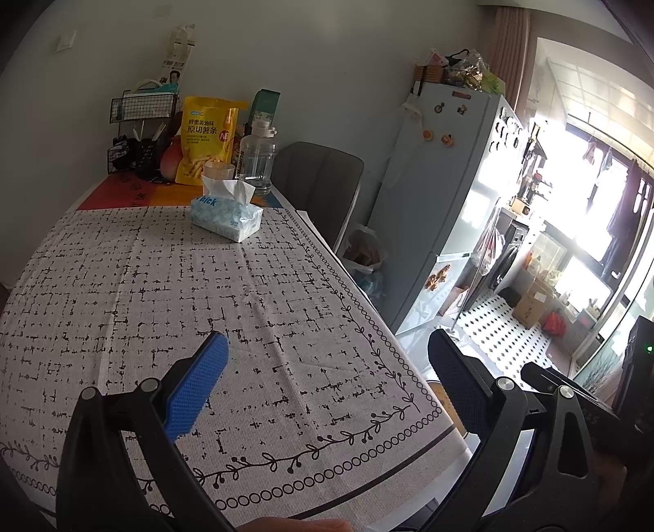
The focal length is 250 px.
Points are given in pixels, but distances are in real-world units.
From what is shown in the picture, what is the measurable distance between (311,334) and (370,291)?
3.330 feet

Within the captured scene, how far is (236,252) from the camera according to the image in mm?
461

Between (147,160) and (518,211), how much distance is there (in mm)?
2550

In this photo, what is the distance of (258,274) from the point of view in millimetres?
423

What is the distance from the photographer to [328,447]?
0.208 m

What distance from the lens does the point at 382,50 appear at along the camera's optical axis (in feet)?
3.063

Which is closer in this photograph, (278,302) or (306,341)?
(306,341)

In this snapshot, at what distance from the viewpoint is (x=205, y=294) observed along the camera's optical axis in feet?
1.130

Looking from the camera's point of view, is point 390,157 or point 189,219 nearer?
point 189,219

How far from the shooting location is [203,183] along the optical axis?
496mm

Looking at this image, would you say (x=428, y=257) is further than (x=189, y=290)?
Yes

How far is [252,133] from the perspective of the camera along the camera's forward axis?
65.1 cm

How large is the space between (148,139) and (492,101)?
55.92 inches

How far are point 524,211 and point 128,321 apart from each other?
257.0cm

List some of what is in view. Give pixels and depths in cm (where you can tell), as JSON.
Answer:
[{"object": "clear water jug", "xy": [258, 160]}, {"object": "yellow snack bag", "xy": [207, 138], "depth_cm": 64.6}, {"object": "blue tissue pack", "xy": [227, 215], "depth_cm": 47.4}, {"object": "patterned white cloth", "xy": [184, 287], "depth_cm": 34.2}, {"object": "wire rack", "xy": [144, 123]}]

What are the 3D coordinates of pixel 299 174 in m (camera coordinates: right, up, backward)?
(-0.121, 0.391, -1.065)

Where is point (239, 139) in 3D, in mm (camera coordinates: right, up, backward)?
(-313, 441, -788)

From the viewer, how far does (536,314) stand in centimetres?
188.4
